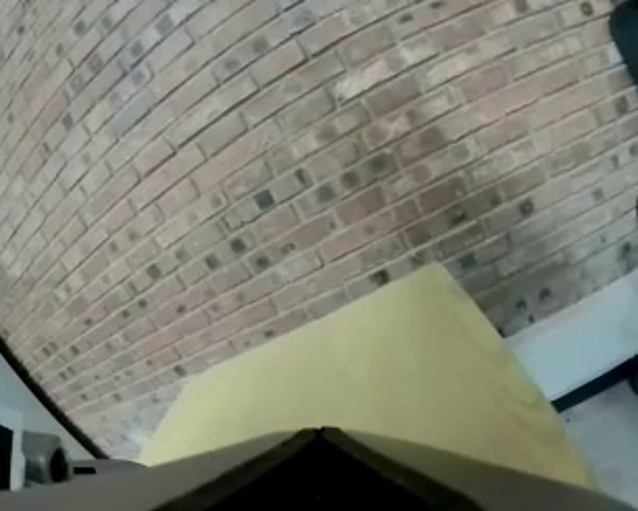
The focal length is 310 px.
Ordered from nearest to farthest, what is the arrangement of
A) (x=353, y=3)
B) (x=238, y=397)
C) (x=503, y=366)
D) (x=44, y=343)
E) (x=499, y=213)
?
(x=503, y=366), (x=238, y=397), (x=353, y=3), (x=499, y=213), (x=44, y=343)

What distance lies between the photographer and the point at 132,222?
2.505 feet

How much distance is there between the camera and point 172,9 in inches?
22.82

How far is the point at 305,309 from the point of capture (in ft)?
2.632

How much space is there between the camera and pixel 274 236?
745mm

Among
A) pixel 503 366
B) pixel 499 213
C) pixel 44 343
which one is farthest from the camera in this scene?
pixel 44 343

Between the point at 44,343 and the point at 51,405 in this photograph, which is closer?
the point at 44,343

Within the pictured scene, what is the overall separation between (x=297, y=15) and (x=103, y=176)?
61.7cm

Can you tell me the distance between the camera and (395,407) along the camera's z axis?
29.7 cm

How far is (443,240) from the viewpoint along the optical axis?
2.321 feet

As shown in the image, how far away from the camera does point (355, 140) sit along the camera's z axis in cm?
65.6

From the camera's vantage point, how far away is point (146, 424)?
1.040m

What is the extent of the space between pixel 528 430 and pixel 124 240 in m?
0.932

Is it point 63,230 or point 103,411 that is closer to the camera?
point 63,230

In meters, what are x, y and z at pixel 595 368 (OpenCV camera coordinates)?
(0.833, 0.330, 0.724)

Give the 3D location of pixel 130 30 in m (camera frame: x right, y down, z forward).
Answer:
(-0.449, -0.543, 0.598)

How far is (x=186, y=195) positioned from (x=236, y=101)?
0.252 metres

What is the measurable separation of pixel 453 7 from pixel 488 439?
763 millimetres

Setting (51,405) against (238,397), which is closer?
(238,397)

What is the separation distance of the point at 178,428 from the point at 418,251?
2.072 feet

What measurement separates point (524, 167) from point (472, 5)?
0.376 meters

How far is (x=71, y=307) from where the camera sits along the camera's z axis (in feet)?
2.897

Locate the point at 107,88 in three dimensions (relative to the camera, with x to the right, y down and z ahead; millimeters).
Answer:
(-524, -420, 649)
